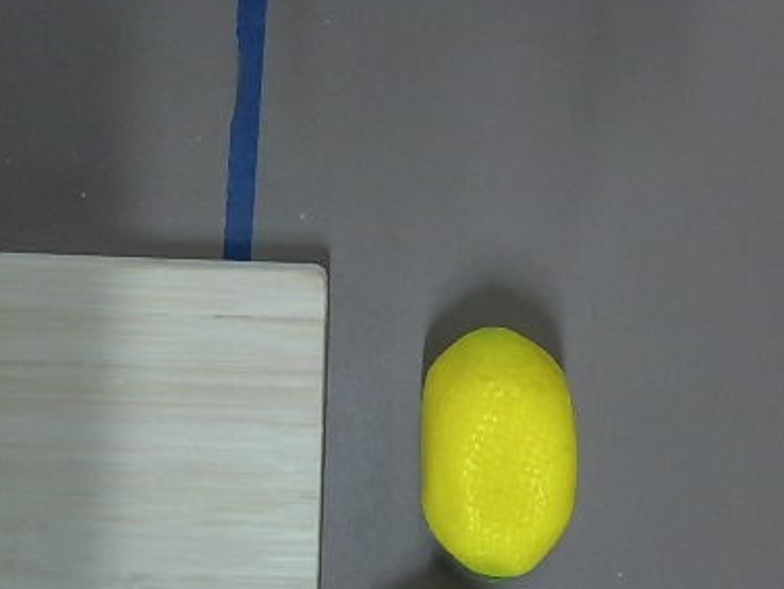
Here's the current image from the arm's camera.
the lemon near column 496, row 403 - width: 5 cm
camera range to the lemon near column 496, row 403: 31 cm
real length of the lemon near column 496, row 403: 8 cm
